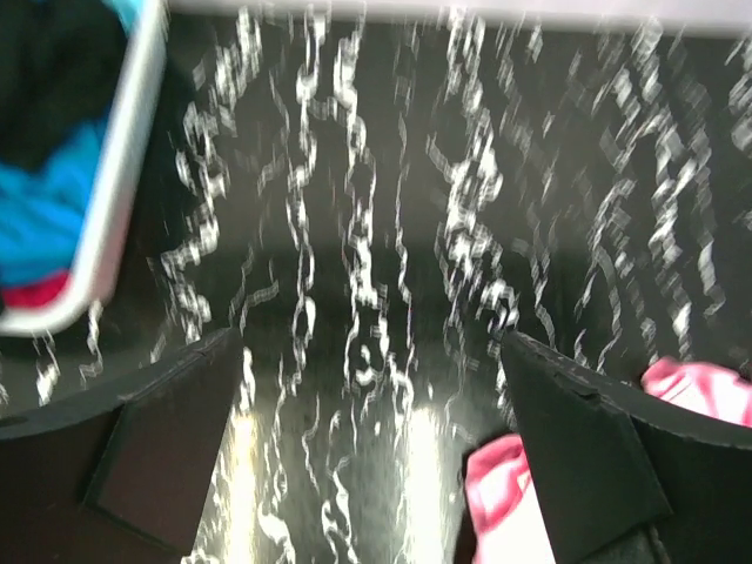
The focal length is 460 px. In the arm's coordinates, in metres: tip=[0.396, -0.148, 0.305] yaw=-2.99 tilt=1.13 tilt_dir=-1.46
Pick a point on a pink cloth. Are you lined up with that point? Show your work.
Pink cloth: at (505, 511)
Going straight down, the gripper lands at: (348, 386)
Offset right in the image ≈ 0.132 m
Offset up in the image ≈ -0.101 m
Image right, in the arm's axes = (cos(yaw), sin(yaw)) = (cos(-2.99), sin(-2.99)) = (-0.989, -0.151)
Image up, in the arm's axes = (-sin(yaw), cos(yaw)) = (0.151, -0.989)
Move = offset right × image right + offset up × image up = 0.132 × (-0.989, -0.151) + (-0.101) × (0.151, -0.989) = (-0.146, 0.080) m
Goal = tip + move = (0.396, -0.148) + (-0.146, 0.080) = (0.250, -0.068) m
Distance to move = √((-0.146)² + 0.080²) = 0.166 m
Lined up (within 0.02 m)? 0.166 ≥ 0.02, so no
